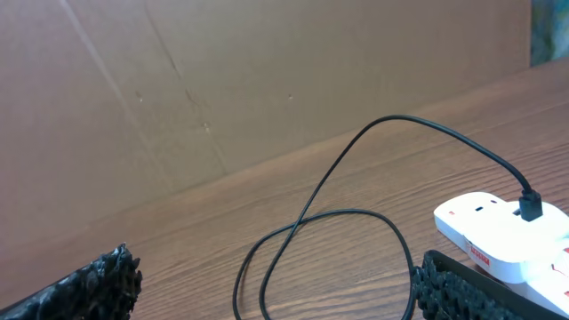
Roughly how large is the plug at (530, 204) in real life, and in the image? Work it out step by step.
Real size ≈ 2.3 cm
Edge pixels: (529, 191), (532, 220)
Size in the image = sqrt((532 - 529)^2 + (220 - 191)^2) = 29 px
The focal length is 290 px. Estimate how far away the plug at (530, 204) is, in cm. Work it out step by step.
Distance = focal length * real size / size in the image = 290 * 2.3 / 29 = 23.0 cm
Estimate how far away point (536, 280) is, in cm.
21.2
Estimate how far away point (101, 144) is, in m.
0.63
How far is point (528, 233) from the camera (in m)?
0.21
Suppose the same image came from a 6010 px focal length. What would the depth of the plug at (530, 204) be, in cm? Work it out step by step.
Distance = focal length * real size / size in the image = 6010 * 2.3 / 29 = 476.7 cm
